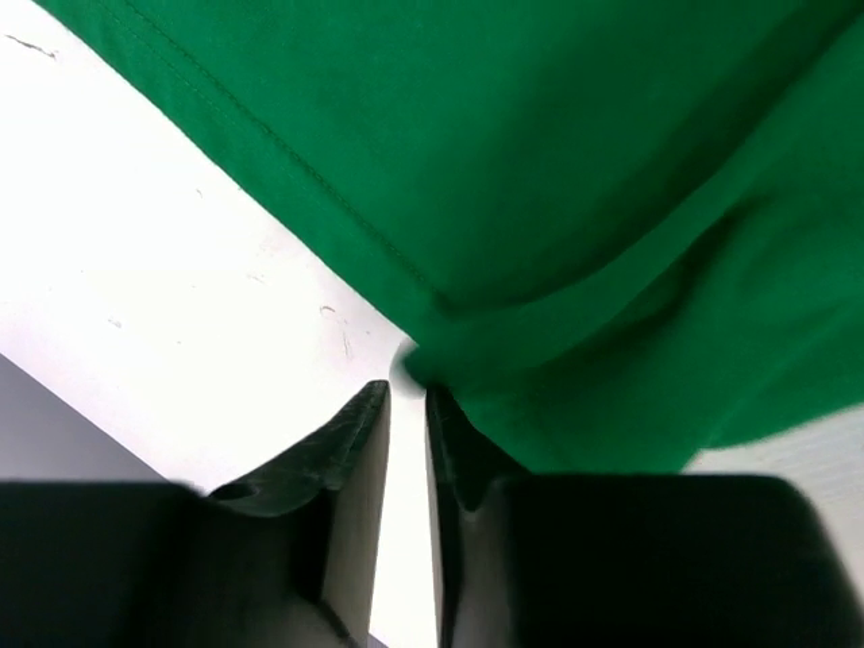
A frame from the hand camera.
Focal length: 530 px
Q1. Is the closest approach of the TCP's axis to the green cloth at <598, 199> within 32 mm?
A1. no

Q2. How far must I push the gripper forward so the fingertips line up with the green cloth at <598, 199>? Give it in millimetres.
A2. 16 mm

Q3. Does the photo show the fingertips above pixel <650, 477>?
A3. yes

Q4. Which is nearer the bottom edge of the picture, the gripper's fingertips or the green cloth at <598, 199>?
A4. the gripper's fingertips

